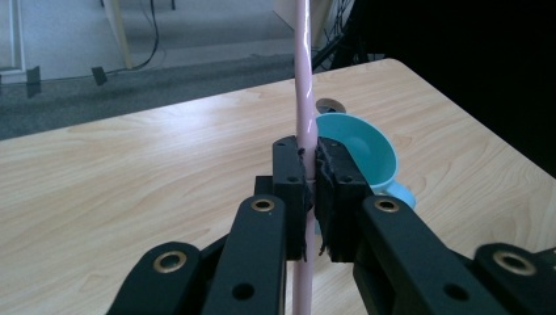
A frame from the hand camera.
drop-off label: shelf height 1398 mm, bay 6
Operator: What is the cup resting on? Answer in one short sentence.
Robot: The cup is resting on the table.
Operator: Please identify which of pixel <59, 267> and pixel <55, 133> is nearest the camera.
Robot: pixel <59, 267>
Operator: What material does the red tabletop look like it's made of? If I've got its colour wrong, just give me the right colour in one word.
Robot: Beige
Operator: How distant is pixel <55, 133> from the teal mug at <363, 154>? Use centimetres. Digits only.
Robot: 34
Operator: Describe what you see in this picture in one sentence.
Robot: My black gripper is holding a long, thin, pale pink object upright in front of a teal mug on a light wood-look table, with a grey floor beyond.
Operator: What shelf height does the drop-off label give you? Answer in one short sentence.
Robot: The label gives a shelf height of 1398 mm.
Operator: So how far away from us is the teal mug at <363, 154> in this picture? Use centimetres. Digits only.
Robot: 29
